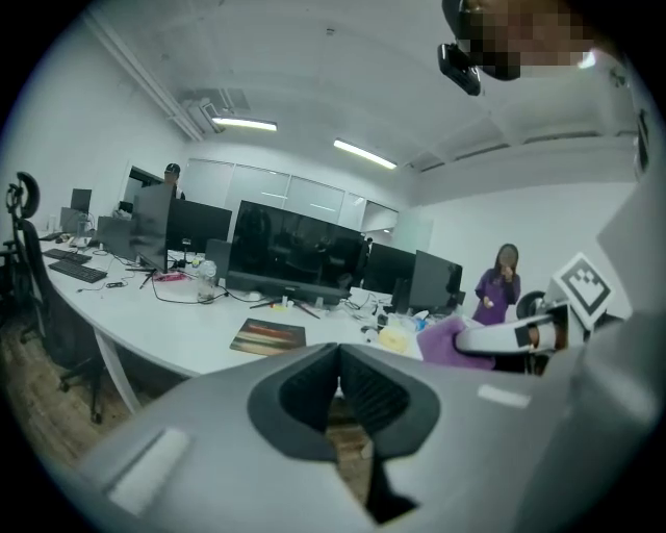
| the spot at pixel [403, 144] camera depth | 265 centimeters |
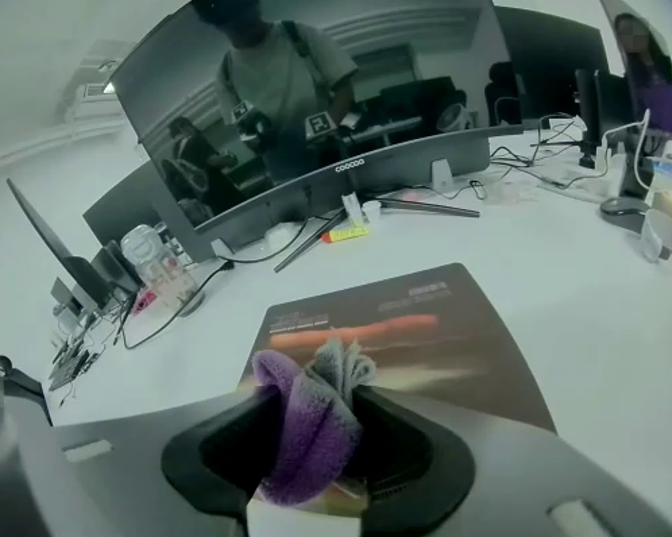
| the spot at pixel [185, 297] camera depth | 32 centimeters |
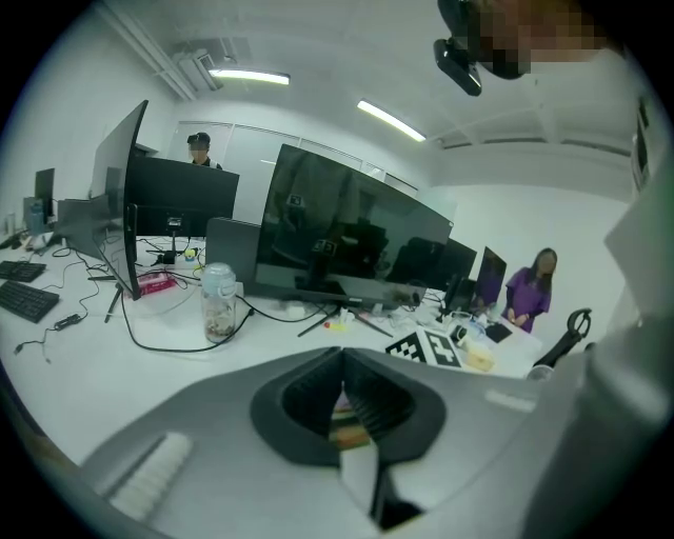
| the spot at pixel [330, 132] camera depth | 240 centimeters |
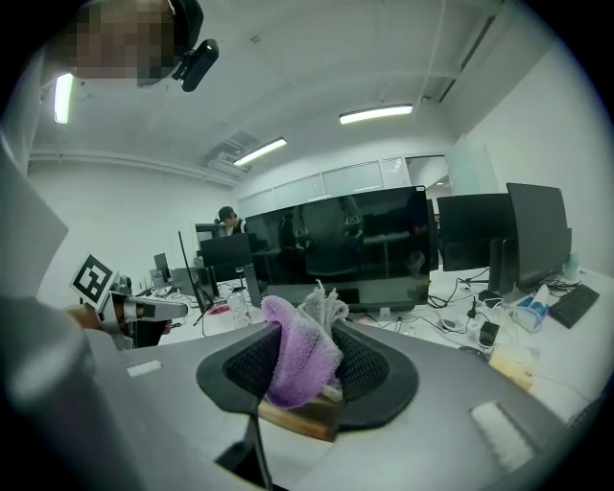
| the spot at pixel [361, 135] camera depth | 254 centimeters |
